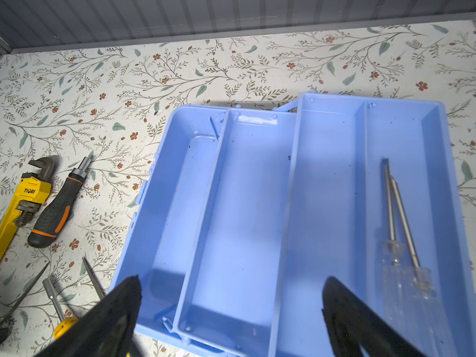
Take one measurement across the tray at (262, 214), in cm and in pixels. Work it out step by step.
Physical size ≈ 31.1 cm
Edges: (130, 225), (462, 224)
Size in the image = √((462 - 130)² + (225 - 224)²) = 332 px
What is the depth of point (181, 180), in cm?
33.7
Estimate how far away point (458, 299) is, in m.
0.134
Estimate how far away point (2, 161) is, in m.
0.426
